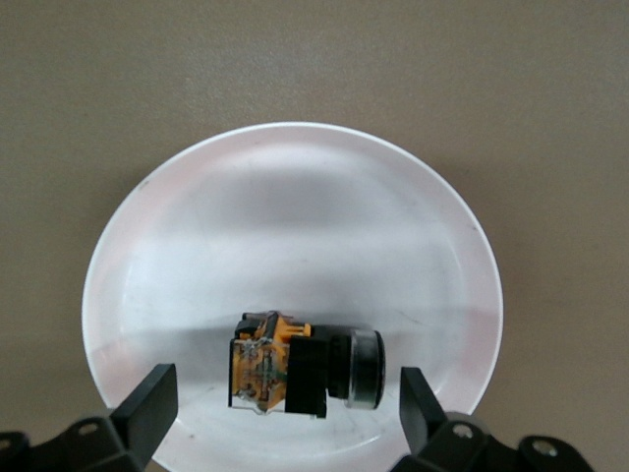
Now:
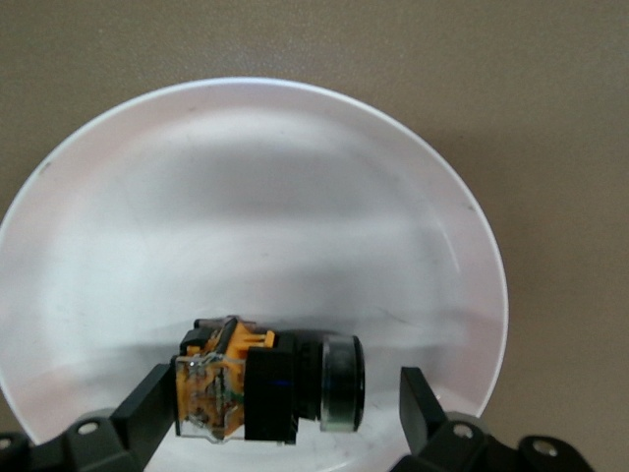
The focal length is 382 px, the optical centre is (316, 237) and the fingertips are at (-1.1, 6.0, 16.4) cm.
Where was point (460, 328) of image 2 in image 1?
[463, 327]
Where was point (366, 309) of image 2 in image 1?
[385, 308]
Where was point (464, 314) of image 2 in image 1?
[466, 315]
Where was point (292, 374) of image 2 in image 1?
[327, 359]
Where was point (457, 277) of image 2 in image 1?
[461, 285]
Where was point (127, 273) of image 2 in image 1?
[190, 272]
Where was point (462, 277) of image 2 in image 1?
[465, 285]
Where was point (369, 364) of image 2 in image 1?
[388, 354]
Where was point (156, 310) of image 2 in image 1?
[211, 303]
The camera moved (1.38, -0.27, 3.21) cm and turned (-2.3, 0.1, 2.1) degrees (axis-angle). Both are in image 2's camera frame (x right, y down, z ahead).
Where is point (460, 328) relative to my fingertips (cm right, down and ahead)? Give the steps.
Same point in image 1: (463, 327)
Lens distortion: small
Without the rotation = (463, 327) rotated by (2.3, -0.1, -2.1) degrees = (464, 306)
Shift in y = 306 − 328 = -22 px
Pixels from centre = 306 − 237 = 69 px
Depth = (focal length × move down − pixels from centre × move ahead) ÷ shift = (382 × (-0.27) − 69 × 3.21) ÷ (-22) = (-103.14 − 221.49) ÷ (-22) = -324.63 ÷ (-22) = 14.8 cm
Right of the camera = (x − centre x) × depth ÷ focal length = (460 − 316) × 14.8 ÷ 382 = 5.6 cm
Down from the camera = (y − centre y) × depth ÷ focal length = (328 − 237) × 14.8 ÷ 382 = 3.5 cm
Offset = (right, down, depth) − fingertips = (5.6, 3.5, 14.8) − (-1.1, 6.0, 16.4) = (6.7, -2.5, -1.6) cm
Between the fingers? no
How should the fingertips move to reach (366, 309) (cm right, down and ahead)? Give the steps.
Same point in image 1: (385, 308)
Lens distortion: small
Without the rotation = (385, 308) rotated by (2.3, -0.1, -2.1) degrees = (386, 290)
Shift in x = 386 − 366 = 20 px
Pixels from centre = 386 − 316 = 70 px
Depth = (focal length × move right − pixels from centre × move ahead) ÷ shift = (382 × 1.38 − 70 × 3.21) ÷ 20 = (527.16 − 224.7) ÷ 20 = 302.46 ÷ 20 = 15.1 cm
Right of the camera = (x − centre x) × depth ÷ focal length = (366 − 316) × 15.1 ÷ 382 = 2.0 cm
Down from the camera = (y − centre y) × depth ÷ focal length = (309 − 237) × 15.1 ÷ 382 = 2.8 cm
Offset = (right, down, depth) − fingertips = (2.0, 2.8, 15.1) − (-1.1, 6.0, 16.4) = (3.1, -3.2, -1.3) cm
Between the fingers? no
